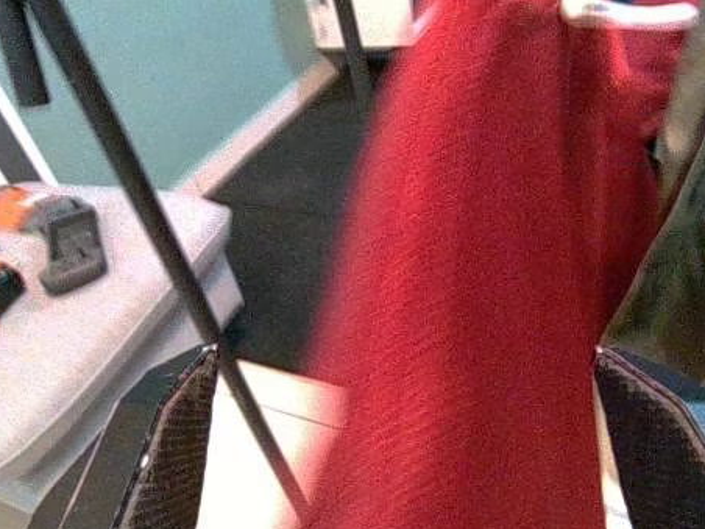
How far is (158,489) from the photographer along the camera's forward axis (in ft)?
0.254

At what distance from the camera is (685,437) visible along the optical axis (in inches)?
3.21

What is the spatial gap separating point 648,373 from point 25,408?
785mm

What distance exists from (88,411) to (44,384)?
90mm

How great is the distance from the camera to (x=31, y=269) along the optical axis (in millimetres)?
906

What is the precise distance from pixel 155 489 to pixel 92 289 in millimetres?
851

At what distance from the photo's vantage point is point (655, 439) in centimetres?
8.8

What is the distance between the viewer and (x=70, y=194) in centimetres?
107.6

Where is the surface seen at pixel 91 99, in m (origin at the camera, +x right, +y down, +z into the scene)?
(-0.171, -0.108, 0.415)

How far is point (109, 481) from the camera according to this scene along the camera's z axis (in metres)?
0.074

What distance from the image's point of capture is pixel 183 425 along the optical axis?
9.0cm

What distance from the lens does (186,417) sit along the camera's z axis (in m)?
0.091

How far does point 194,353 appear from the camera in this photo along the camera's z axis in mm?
106

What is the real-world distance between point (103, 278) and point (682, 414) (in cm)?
88.4

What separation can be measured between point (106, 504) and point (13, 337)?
0.850 metres

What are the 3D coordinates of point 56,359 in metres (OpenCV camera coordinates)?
(-0.366, 0.118, 0.778)

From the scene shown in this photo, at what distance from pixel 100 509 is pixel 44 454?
812 mm

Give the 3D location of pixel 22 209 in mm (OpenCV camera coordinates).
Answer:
(-534, -88, 1021)
